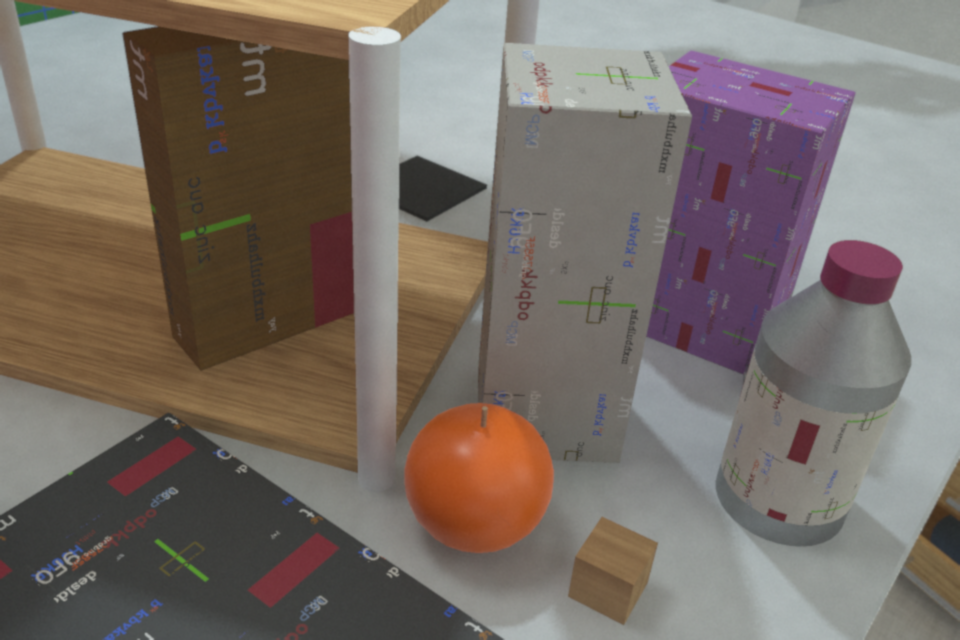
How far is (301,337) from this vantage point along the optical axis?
535mm

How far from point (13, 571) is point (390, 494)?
16.6 cm

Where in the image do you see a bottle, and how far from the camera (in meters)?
(816, 400), 0.394 meters

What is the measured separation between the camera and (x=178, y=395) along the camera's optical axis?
1.601 ft

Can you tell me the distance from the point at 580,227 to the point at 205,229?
190mm

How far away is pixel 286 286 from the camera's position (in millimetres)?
512

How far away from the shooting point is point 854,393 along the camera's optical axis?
38.8 cm

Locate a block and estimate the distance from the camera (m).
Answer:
(612,570), 0.391 m

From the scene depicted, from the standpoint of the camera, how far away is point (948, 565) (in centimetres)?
138.5

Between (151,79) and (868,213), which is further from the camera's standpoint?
(868,213)

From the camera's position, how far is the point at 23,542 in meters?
0.394

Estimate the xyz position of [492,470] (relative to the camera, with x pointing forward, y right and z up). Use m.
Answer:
(0.393, 0.005, -0.064)

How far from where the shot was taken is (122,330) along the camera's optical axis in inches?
20.86

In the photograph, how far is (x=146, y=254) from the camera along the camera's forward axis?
1.953ft

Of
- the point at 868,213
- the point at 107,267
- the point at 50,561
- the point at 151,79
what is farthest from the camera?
the point at 868,213

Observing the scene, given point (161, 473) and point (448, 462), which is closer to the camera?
point (448, 462)

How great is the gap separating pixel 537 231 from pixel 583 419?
0.368ft

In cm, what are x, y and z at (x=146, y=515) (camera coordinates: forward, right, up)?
(41.0, -14.8, -8.7)

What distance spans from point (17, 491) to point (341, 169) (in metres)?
0.225
